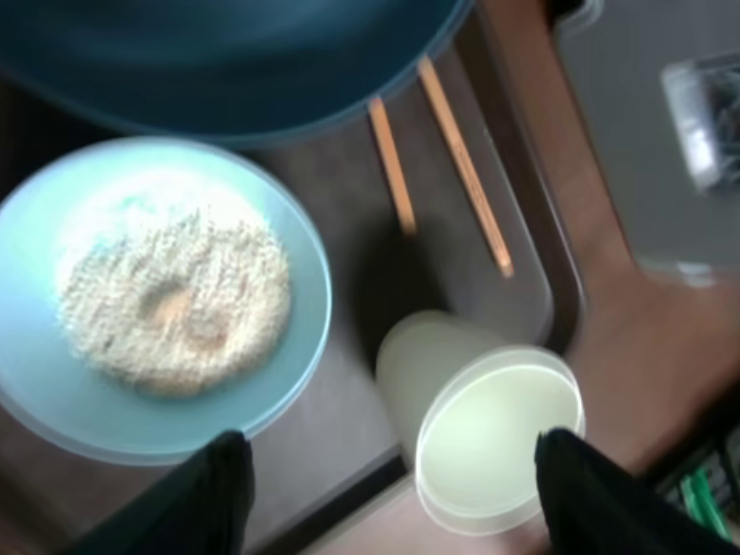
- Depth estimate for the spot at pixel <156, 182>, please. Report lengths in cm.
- approximately 19.3 cm
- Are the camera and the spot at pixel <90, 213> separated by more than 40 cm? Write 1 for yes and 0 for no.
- 0
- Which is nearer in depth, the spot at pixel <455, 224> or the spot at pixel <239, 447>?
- the spot at pixel <239, 447>
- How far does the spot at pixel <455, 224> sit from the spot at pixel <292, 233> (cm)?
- approximately 9.5 cm
